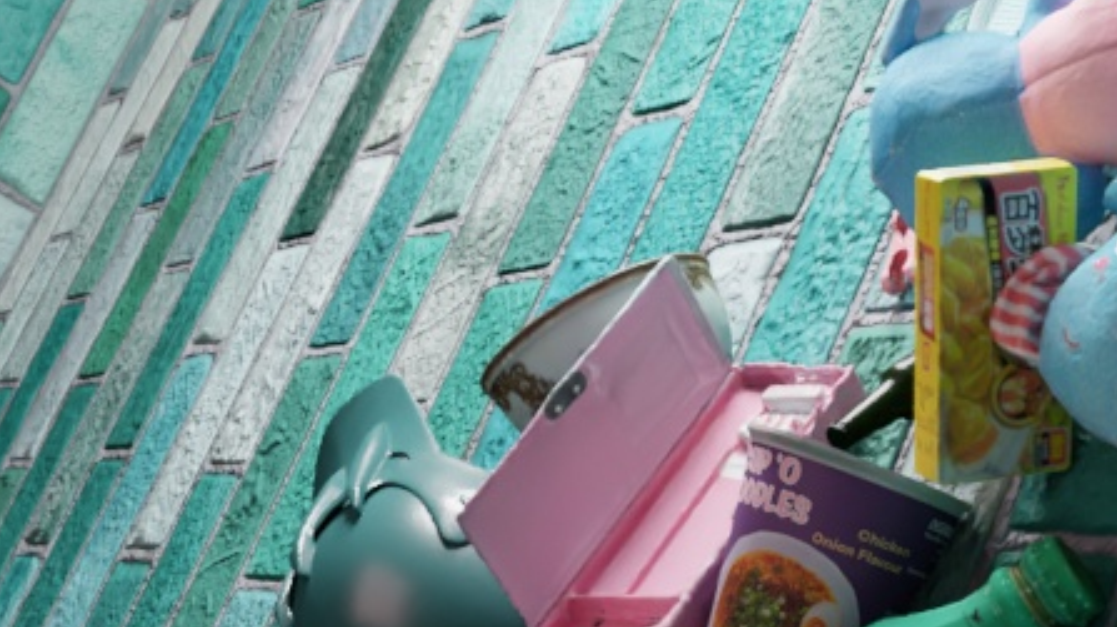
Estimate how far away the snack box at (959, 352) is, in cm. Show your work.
Edge pixels: (996, 163), (994, 480)
Real size ~ 15.3 cm
Apparent size = sqrt((996 - 994)**2 + (480 - 163)**2) = 317 px
Focal length ~ 2290 px
Depth = focal length * real size / apparent size = 2290 * 15.3 / 317 = 110.5 cm
